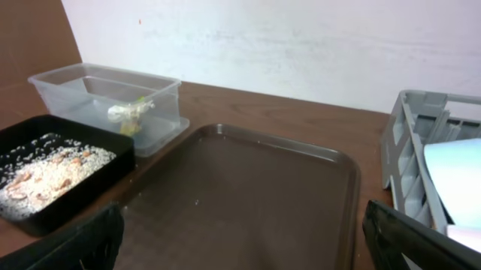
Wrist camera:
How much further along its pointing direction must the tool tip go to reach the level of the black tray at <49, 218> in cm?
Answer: Something like 15.1 centimetres.
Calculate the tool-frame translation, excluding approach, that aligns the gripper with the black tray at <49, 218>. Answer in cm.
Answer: It's 23.1 centimetres left and 14.5 centimetres down in the gripper's frame.
